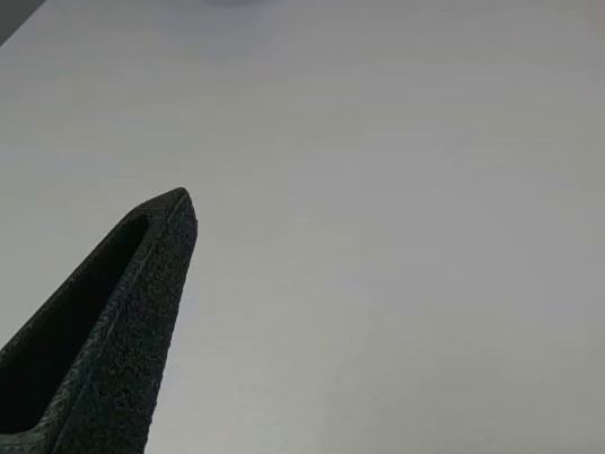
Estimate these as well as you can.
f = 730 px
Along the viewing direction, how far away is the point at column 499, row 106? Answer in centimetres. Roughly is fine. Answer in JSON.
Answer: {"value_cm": 38}
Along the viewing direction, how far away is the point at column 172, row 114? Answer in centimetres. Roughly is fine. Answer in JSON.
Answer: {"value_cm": 41}
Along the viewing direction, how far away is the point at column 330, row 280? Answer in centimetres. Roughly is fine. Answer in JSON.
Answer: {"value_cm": 30}
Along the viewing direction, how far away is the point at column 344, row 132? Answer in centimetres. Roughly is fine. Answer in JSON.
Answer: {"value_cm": 38}
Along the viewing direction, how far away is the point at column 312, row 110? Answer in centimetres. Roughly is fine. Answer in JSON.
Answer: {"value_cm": 40}
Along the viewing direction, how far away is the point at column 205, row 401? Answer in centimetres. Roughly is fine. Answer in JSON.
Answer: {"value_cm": 26}
